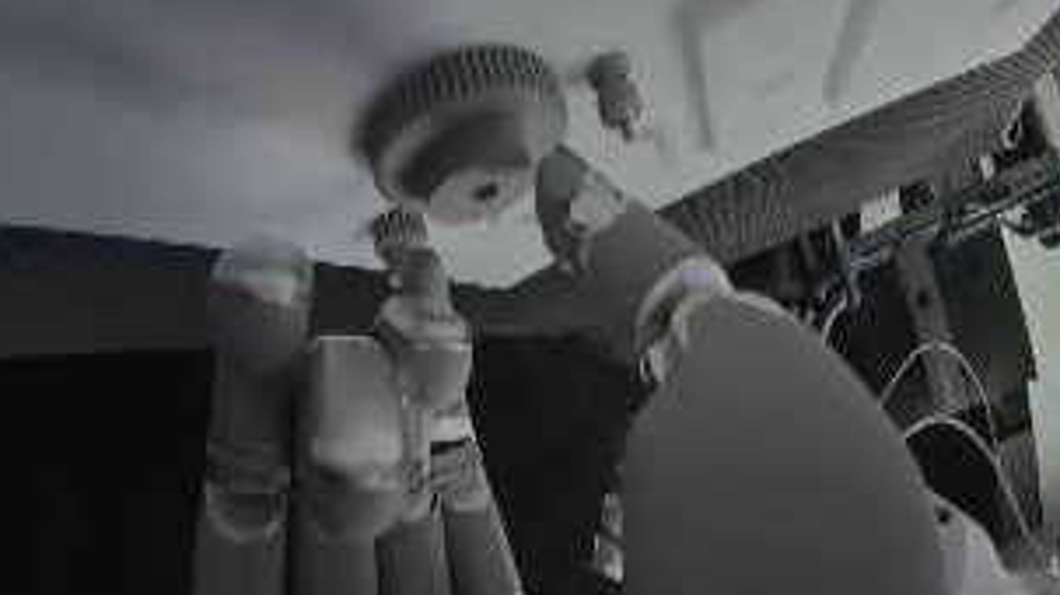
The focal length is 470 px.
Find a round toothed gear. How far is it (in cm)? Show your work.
Pixel: (456, 141)
Endpoints: (384, 189), (555, 74)
Size in pixels = √((555 − 384)² + (189 − 74)²) = 206 px
Actual size ≈ 5.4 cm
Distance from the camera = focal length × actual size ÷ size in pixels = 470 × 5.4 ÷ 206 = 12.3 cm
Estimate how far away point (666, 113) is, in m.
0.17
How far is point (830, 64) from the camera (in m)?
0.15
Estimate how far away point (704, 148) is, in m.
0.22
